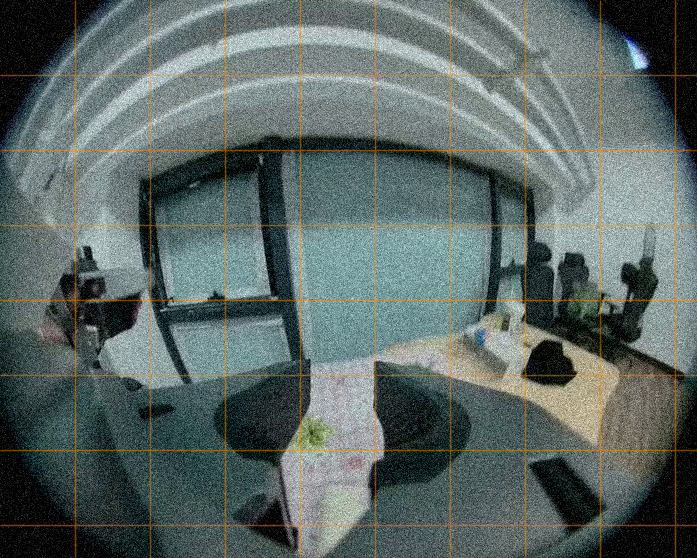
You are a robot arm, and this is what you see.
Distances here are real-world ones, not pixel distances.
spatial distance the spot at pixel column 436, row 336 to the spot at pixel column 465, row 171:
1356 millimetres
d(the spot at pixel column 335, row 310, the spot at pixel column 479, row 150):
1447 millimetres
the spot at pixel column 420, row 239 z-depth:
1027 millimetres
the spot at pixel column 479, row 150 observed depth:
757 millimetres
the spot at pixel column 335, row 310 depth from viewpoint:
1010 millimetres
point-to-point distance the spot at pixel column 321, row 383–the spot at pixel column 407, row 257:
868 millimetres
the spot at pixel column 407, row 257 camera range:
1034 millimetres
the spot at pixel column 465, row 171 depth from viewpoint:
995 millimetres
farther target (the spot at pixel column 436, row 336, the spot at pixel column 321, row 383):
The spot at pixel column 436, row 336
